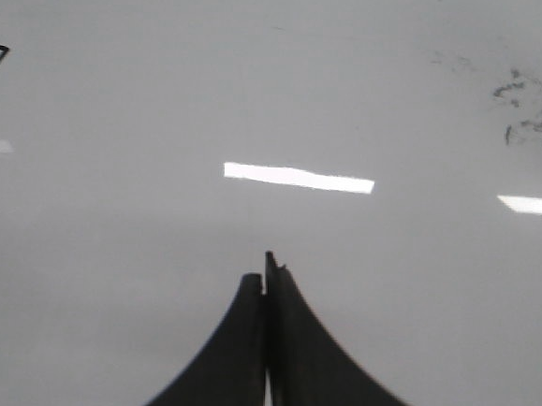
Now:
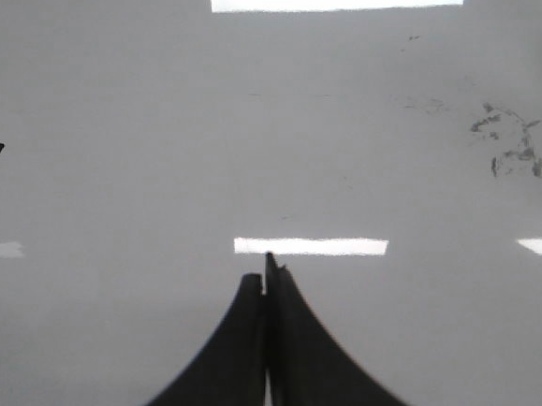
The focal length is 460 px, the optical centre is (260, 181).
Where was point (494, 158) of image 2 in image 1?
[510, 126]
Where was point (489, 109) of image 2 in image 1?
[515, 75]
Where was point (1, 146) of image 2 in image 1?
[6, 50]
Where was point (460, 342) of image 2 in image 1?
[442, 298]
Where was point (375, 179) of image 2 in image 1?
[389, 133]
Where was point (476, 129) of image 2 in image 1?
[498, 94]
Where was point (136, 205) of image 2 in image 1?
[143, 130]
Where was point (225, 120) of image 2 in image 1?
[243, 51]
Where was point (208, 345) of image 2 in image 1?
on the gripper
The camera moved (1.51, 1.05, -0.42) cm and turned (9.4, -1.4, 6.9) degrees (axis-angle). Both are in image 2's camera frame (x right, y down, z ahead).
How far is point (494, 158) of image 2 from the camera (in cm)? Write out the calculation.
Match in image 1: (510, 126)
Lens distortion: small
With the camera's turn undone = (510, 126) rotated by (-9.4, 1.4, -6.9) degrees = (518, 171)
Disparity in x = 518 − 494 = 24 px
Pixels from centre = 518 − 260 = 258 px
Depth = (focal length × move right − pixels from centre × move ahead) / disparity = (460 × 1.51 − 258 × (-0.42)) / 24 = (694.6 − (-108.36)) / 24 = 802.96 / 24 = 33.5 cm
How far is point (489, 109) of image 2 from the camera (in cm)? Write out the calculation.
Match in image 1: (515, 75)
Lens distortion: small
With the camera's turn undone = (515, 75) rotated by (-9.4, 1.4, -6.9) degrees = (512, 121)
Disparity in x = 512 − 489 = 23 px
Pixels from centre = 512 − 260 = 252 px
Depth = (focal length × move right − pixels from centre × move ahead) / disparity = (460 × 1.51 − 252 × (-0.42)) / 23 = (694.6 − (-105.84)) / 23 = 800.44 / 23 = 34.8 cm
